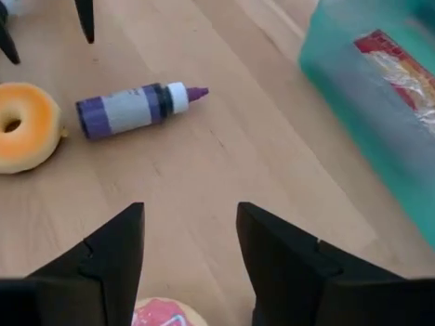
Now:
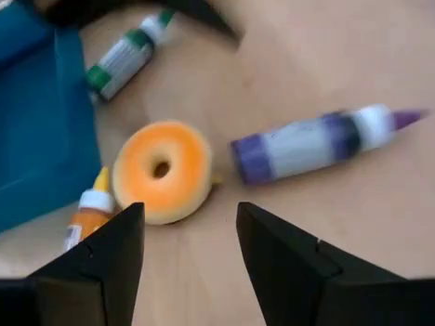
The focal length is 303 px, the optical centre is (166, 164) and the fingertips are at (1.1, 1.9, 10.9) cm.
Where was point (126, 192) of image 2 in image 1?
out of view
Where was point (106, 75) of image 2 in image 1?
out of view
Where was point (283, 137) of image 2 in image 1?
[117, 99]
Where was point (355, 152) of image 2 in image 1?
[167, 115]
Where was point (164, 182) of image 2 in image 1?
[15, 136]
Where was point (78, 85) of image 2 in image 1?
out of view
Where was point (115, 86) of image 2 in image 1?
out of view
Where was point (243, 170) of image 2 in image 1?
[85, 126]
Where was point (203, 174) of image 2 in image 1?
[51, 128]
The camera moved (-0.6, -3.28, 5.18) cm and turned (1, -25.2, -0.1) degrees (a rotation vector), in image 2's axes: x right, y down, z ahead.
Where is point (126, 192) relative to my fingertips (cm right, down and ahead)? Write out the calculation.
Same point in image 1: out of view, so can't triangulate
Depth ~ 22.8 cm
Right of the camera = (x - centre x) * depth / focal length = (126 - 166) * 22.8 / 303 = -3.0 cm
Down from the camera = (y - centre y) * depth / focal length = (192 - 164) * 22.8 / 303 = 2.1 cm
From the fingertips = (right, down, depth) - fingertips = (-3.0, 2.1, 22.8) - (1.1, 1.9, 10.9) = (-4.1, 0.2, 11.9) cm
Between the fingers? no
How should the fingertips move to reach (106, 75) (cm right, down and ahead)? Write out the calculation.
Same point in image 1: out of view, so can't triangulate
Depth ~ 29.5 cm
Right of the camera = (x - centre x) * depth / focal length = (106 - 166) * 29.5 / 303 = -5.8 cm
Down from the camera = (y - centre y) * depth / focal length = (75 - 164) * 29.5 / 303 = -8.7 cm
From the fingertips = (right, down, depth) - fingertips = (-5.8, -8.7, 29.5) - (1.1, 1.9, 10.9) = (-6.9, -10.6, 18.6) cm
Between the fingers? no
